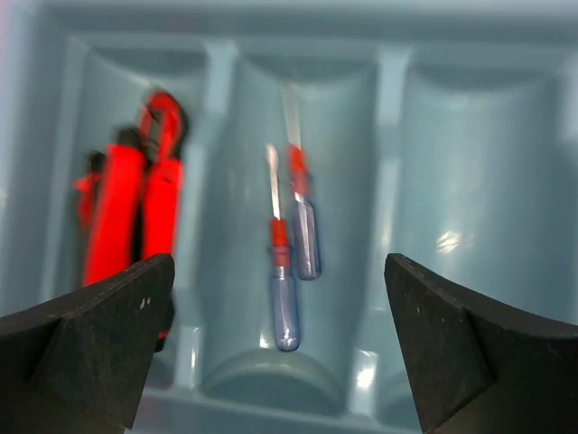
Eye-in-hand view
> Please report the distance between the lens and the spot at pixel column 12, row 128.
226 mm.
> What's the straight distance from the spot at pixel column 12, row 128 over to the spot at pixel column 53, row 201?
55 mm.
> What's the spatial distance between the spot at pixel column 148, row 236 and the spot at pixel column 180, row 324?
70 mm.
